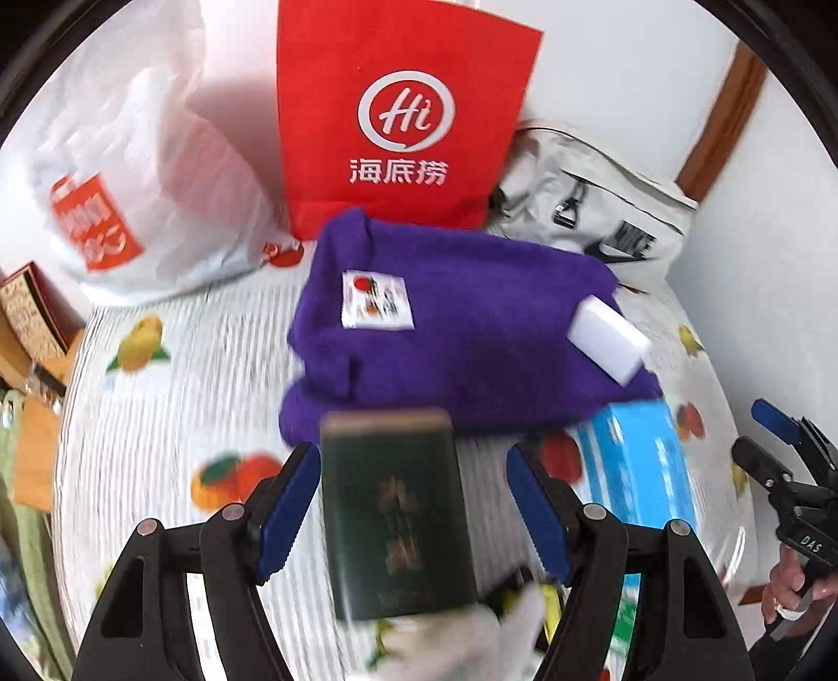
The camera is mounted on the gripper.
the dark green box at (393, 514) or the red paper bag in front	The dark green box.
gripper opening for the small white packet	6.2 cm.
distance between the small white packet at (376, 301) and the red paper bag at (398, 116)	17.5 cm.
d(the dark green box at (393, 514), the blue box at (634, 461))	18.8 cm.
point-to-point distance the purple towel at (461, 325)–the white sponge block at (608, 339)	14.8 cm.
